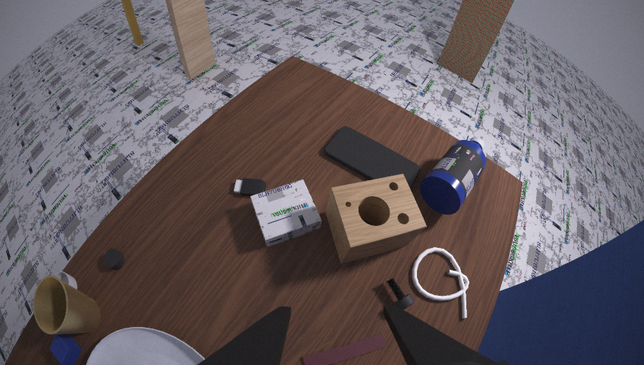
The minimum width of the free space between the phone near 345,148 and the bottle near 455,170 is 0.014m.
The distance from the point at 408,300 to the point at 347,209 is 0.131m.
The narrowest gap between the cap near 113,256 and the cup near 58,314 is 0.054m.
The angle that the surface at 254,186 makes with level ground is 0 deg.
